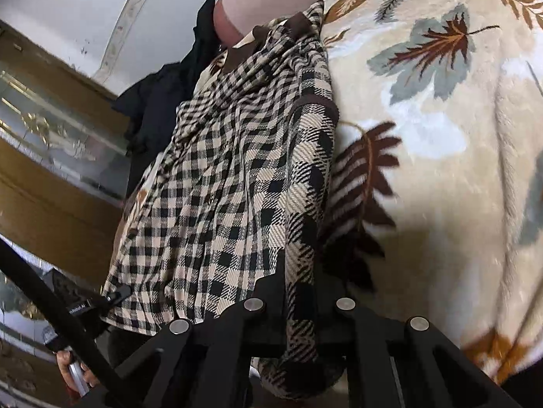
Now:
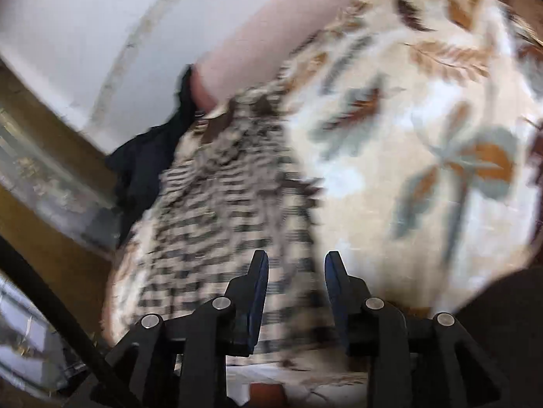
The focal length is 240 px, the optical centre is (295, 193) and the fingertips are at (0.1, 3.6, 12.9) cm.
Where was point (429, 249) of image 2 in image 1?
out of view
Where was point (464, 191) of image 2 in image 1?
out of view
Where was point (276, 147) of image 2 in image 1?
[320, 73]
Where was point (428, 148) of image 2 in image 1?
out of view
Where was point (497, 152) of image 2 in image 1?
out of view
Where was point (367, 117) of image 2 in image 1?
[453, 53]
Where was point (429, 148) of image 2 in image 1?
out of view
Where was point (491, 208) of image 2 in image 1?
out of view
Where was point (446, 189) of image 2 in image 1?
out of view
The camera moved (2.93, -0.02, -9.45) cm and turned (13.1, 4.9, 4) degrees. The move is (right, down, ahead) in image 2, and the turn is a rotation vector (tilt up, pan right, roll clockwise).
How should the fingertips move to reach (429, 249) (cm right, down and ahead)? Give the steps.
In image 1: out of view, so can't triangulate
Estimated depth: about 14.9 cm
Right of the camera: about 9.6 cm
Down from the camera: about 4.0 cm
Offset = (right, down, depth) - fingertips = (9.6, 4.0, 14.9) - (0.1, 3.6, 12.9) = (9.5, 0.4, 2.0) cm
Is that point where the fingertips would close? no
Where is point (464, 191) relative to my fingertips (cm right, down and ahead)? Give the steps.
In image 1: out of view, so can't triangulate
Estimated depth: about 14.8 cm
Right of the camera: about 12.8 cm
Down from the camera: about -0.2 cm
Offset = (right, down, depth) - fingertips = (12.8, -0.2, 14.8) - (0.1, 3.6, 12.9) = (12.7, -3.8, 1.9) cm
Is that point where the fingertips would close? no
